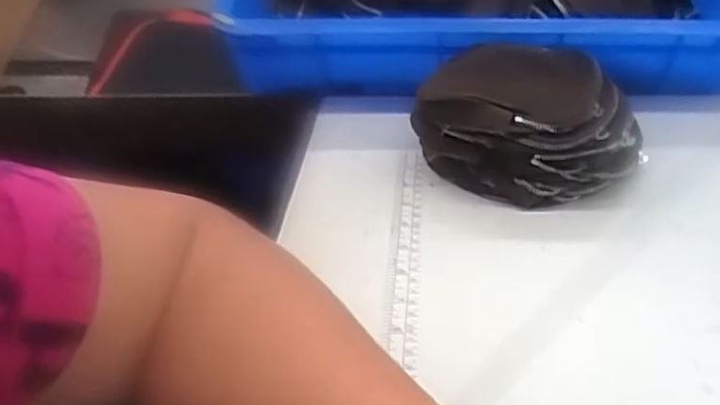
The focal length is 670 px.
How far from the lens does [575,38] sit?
57.8 cm

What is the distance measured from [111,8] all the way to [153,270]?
857mm

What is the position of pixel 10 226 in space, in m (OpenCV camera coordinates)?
(-0.126, 0.007, 0.277)

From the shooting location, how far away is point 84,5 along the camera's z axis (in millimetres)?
1067

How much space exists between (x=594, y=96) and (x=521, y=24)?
0.376ft

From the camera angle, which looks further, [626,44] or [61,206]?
[626,44]

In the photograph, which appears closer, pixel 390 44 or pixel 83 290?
pixel 83 290

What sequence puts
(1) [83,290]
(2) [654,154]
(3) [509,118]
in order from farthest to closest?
(2) [654,154] → (3) [509,118] → (1) [83,290]

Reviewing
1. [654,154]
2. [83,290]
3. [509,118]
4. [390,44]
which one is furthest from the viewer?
[390,44]

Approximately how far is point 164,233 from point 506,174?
0.25 m

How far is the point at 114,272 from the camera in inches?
12.39

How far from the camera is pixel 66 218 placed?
0.990ft

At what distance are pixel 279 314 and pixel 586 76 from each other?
1.071ft

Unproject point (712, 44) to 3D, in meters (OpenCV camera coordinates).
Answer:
(0.334, -0.149, 0.576)

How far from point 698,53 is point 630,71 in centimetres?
6.6

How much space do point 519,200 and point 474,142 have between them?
0.06 metres

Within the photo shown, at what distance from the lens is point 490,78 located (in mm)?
531

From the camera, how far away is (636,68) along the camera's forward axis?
1.994 feet

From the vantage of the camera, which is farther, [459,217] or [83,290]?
[459,217]

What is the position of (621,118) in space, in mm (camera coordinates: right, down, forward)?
(202, -64, 483)

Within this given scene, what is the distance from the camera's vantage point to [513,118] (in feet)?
1.53

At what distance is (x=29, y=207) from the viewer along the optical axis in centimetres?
28.9

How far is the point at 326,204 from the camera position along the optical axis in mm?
513
